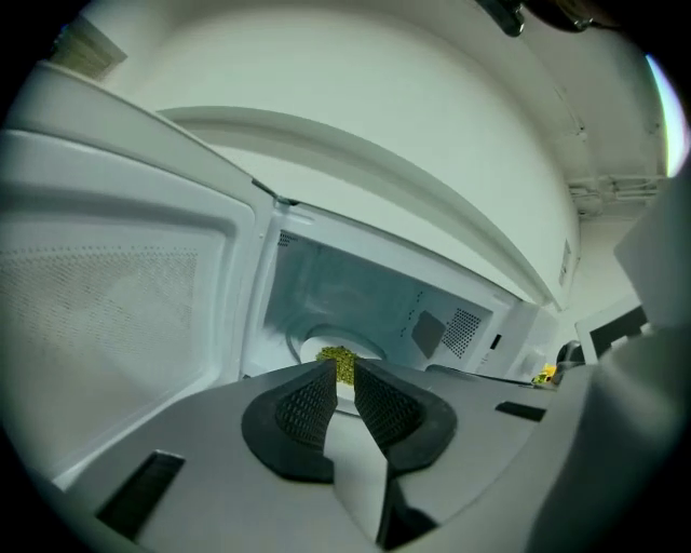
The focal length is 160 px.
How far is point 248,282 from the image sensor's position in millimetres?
150

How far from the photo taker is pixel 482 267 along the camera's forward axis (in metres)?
0.156

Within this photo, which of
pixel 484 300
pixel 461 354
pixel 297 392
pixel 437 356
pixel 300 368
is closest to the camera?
pixel 297 392

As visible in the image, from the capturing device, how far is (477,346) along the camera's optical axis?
0.172 metres

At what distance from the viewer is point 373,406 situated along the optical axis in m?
0.085

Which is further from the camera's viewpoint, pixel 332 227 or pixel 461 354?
pixel 461 354

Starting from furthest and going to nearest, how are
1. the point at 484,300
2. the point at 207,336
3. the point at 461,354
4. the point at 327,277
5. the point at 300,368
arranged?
the point at 327,277, the point at 461,354, the point at 484,300, the point at 207,336, the point at 300,368

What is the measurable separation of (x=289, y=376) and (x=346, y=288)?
34.9 cm

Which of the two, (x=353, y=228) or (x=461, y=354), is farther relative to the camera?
(x=461, y=354)

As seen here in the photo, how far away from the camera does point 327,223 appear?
0.158 m

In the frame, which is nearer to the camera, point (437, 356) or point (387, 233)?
point (387, 233)

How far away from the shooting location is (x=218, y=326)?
129 millimetres

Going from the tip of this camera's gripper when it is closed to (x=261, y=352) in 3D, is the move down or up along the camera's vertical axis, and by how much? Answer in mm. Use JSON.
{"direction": "down", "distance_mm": 53}

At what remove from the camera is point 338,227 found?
0.518ft

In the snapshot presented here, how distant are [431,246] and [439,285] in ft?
0.143

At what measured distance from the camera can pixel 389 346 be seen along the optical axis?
375 mm

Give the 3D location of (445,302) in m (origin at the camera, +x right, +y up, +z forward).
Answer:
(0.190, -0.045, 0.280)

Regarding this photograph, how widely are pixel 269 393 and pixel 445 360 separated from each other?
0.263 meters

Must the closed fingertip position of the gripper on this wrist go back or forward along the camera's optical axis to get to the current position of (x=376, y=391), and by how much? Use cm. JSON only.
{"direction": "back", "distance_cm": 2.8}

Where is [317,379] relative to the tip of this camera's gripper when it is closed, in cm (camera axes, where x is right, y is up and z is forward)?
(-2.3, -0.3, -2.8)

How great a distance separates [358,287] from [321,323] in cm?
13.3

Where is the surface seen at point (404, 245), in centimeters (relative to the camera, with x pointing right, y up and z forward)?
(6.0, 3.4, 15.8)

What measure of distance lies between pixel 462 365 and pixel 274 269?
0.280m

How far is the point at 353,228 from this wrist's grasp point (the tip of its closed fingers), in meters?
0.114

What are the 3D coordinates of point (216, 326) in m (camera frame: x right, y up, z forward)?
(-0.121, -0.044, 0.127)

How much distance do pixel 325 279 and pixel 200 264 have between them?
13.05 inches

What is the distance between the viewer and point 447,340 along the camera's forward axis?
23.8cm
